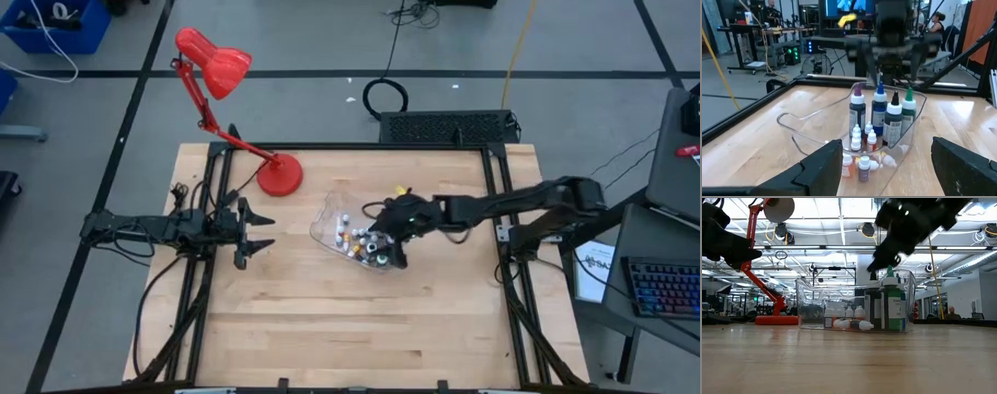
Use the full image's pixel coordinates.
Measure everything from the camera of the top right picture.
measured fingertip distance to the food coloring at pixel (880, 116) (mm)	263
